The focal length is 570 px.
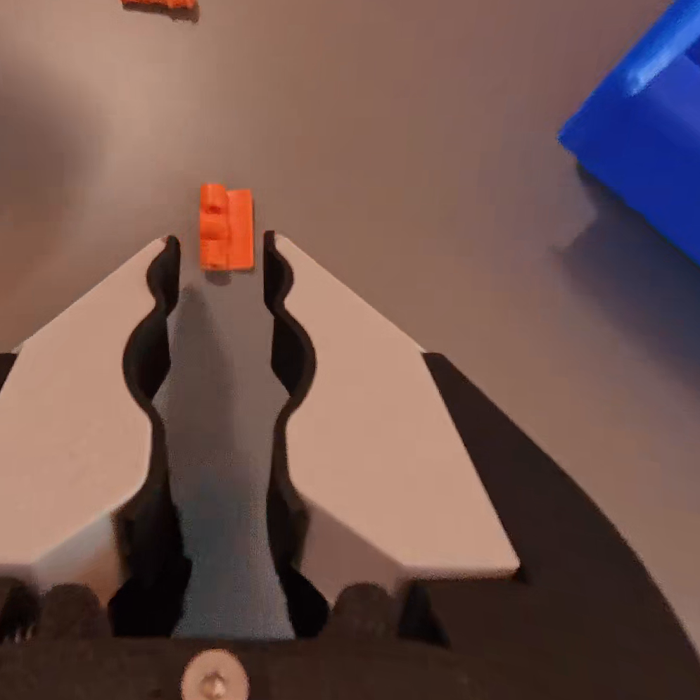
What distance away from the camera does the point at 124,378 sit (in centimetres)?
8.3

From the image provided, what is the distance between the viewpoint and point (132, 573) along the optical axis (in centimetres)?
7.3

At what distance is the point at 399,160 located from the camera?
0.17m

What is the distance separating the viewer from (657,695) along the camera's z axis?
0.06 meters

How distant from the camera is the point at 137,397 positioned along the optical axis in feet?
0.27

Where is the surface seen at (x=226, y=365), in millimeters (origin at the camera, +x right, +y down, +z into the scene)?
(-36, 4, 157)

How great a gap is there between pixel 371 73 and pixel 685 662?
6.31 inches

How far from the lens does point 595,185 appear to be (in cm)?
18.1

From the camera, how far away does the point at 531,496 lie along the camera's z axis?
0.08m

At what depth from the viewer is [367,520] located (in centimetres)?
7.2

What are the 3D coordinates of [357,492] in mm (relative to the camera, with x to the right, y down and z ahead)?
(0, 17, 75)

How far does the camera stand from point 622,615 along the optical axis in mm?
70

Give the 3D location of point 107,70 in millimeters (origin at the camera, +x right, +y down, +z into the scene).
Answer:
(-77, -90, 161)
